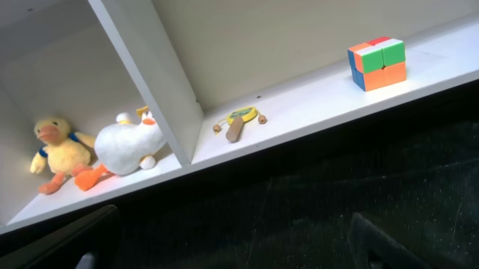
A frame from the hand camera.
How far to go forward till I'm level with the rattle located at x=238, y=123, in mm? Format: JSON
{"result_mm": 255}

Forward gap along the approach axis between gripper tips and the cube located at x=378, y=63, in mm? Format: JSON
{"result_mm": 242}

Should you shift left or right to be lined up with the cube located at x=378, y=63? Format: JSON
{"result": "right"}

